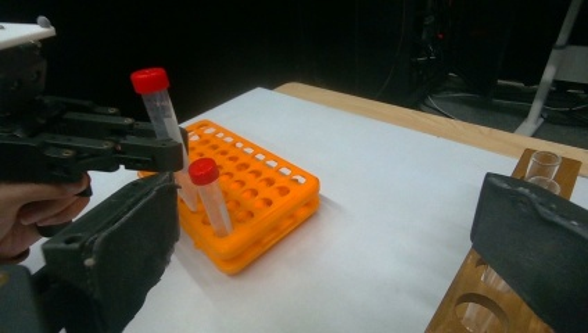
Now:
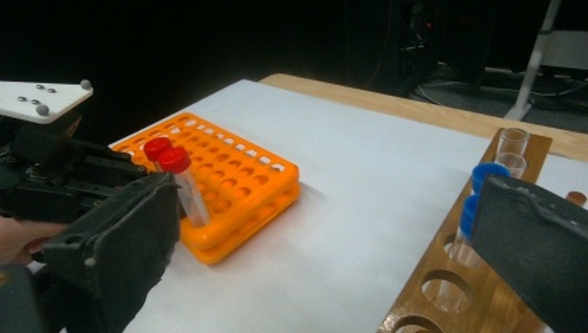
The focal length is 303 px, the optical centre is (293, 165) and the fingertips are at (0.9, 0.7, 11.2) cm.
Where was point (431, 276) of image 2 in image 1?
[464, 300]
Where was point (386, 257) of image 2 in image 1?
[406, 273]
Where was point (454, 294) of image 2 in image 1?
[481, 316]
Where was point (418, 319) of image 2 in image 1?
out of view
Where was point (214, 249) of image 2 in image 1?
[235, 259]
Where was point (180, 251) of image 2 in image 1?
[199, 259]
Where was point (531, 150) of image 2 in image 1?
[561, 173]
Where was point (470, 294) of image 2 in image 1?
[506, 321]
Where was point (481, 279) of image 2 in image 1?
[516, 305]
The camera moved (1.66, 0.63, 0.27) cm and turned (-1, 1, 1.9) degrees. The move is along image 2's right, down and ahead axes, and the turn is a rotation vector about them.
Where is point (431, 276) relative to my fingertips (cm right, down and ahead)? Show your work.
In image 1: (464, 300)
Lens distortion: small
Corrected for the turn = (464, 300) rotated by (1, -1, -1.9) degrees = (460, 287)
Shift in x = 460 - 431 = 29 px
Pixels from centre = 460 - 293 = 167 px
Depth = (focal length * move right - pixels from centre * move ahead) / shift = (303 * 1.66 - 167 * 0.27) / 29 = (502.98 - 45.09) / 29 = 457.89 / 29 = 15.8 cm
Right of the camera = (x - centre x) * depth / focal length = (431 - 293) * 15.8 / 303 = 7.2 cm
Down from the camera = (y - centre y) * depth / focal length = (276 - 165) * 15.8 / 303 = 5.8 cm
Offset = (right, down, depth) - fingertips = (7.2, 5.8, 15.8) - (0.9, 0.7, 11.2) = (6.3, 5.1, 4.6) cm
Between the fingers? no
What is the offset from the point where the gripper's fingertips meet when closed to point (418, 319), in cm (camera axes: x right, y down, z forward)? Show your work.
In image 1: out of view, so can't triangulate
Depth by eye ~ 13.8 cm
Right of the camera = (x - centre x) * depth / focal length = (418 - 293) * 13.8 / 303 = 5.7 cm
Down from the camera = (y - centre y) * depth / focal length = (319 - 165) * 13.8 / 303 = 7.0 cm
Offset = (right, down, depth) - fingertips = (5.7, 7.0, 13.8) - (0.9, 0.7, 11.2) = (4.8, 6.3, 2.6) cm
Between the fingers? no
